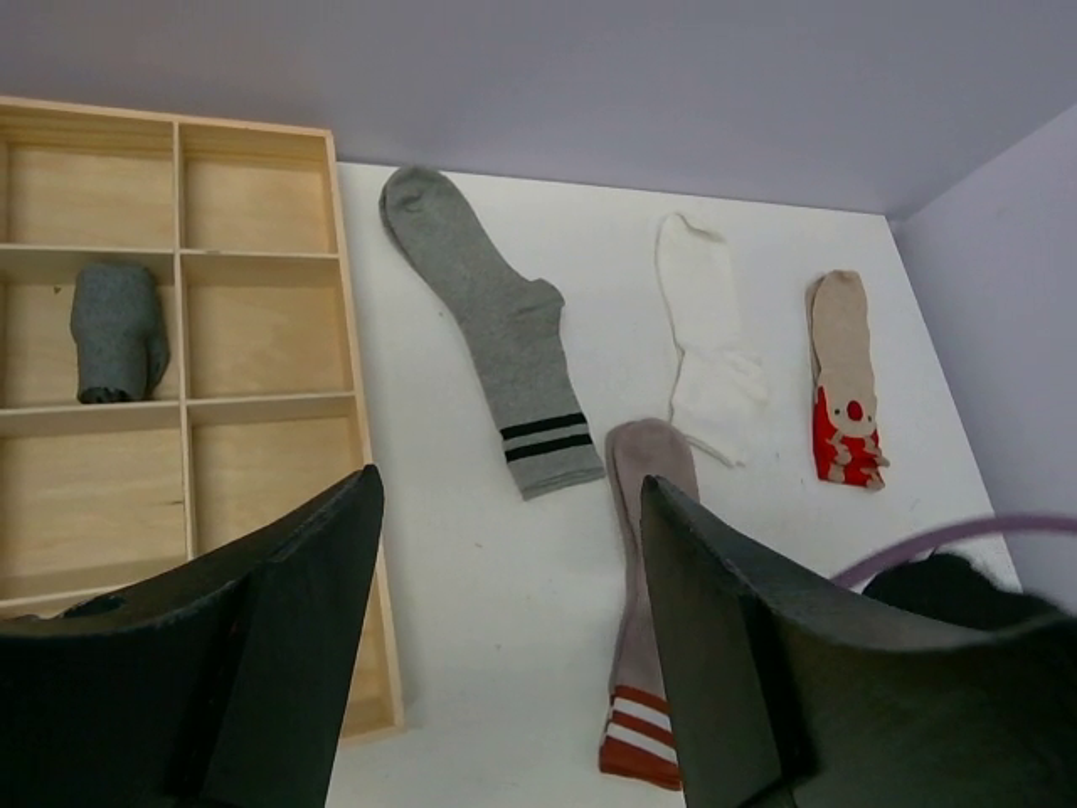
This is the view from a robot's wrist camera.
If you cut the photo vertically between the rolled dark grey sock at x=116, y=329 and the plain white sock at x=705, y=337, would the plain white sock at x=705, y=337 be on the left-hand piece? No.
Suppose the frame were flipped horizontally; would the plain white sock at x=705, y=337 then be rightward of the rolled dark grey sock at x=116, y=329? No.
